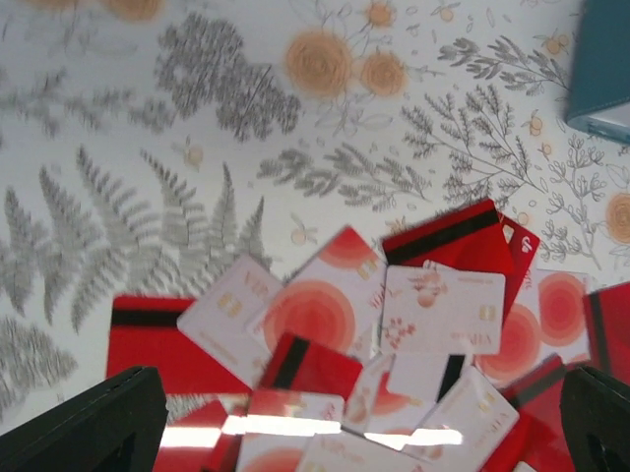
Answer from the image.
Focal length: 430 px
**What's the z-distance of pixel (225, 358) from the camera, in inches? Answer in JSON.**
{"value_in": 9.5}

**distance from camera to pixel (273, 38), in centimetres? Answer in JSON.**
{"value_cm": 25.1}

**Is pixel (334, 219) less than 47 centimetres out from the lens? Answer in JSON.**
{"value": true}

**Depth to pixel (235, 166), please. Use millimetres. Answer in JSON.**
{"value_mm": 246}

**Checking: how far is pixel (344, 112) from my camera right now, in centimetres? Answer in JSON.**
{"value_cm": 26.0}

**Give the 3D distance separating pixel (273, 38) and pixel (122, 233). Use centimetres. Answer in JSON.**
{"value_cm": 13.8}

